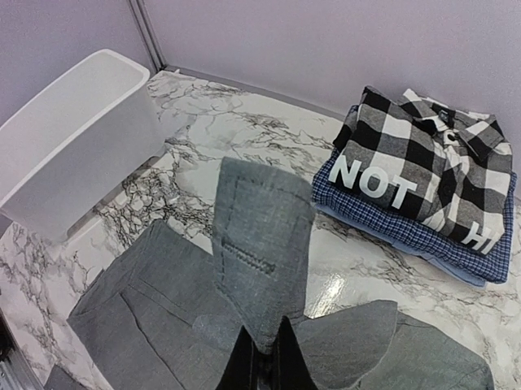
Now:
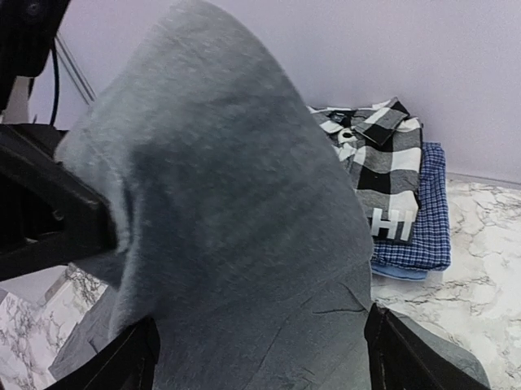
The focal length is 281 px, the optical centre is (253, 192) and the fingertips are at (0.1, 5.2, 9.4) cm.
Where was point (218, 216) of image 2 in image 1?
out of view
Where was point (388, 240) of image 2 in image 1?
[471, 249]
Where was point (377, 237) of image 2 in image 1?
[464, 245]
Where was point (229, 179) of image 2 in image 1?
out of view
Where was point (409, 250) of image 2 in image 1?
[482, 262]
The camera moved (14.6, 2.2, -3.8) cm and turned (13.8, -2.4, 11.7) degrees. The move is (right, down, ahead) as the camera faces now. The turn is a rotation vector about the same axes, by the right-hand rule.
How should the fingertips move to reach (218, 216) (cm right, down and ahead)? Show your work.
In image 1: out of view, so can't triangulate
Estimated depth ≈ 8.3 cm
Right of the camera = (x - centre x) * depth / focal length = (218 - 253) * 8.3 / 281 = -1.0 cm
Down from the camera = (y - centre y) * depth / focal length = (216 - 192) * 8.3 / 281 = 0.7 cm
Offset = (right, down, depth) - fingertips = (-1.0, 0.7, 8.3) - (0.1, 5.2, 9.4) = (-1.1, -4.5, -1.1) cm
Between the fingers? no
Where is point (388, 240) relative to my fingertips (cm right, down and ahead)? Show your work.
In image 1: (471, 249)
Lens distortion: too large to triangulate
Estimated depth ≈ 27.3 cm
Right of the camera ≈ 14.4 cm
Down from the camera ≈ 5.1 cm
Offset = (right, down, depth) - fingertips = (14.4, 5.1, 27.3) - (0.1, 5.2, 9.4) = (14.3, -0.1, 17.9) cm
Between the fingers? no
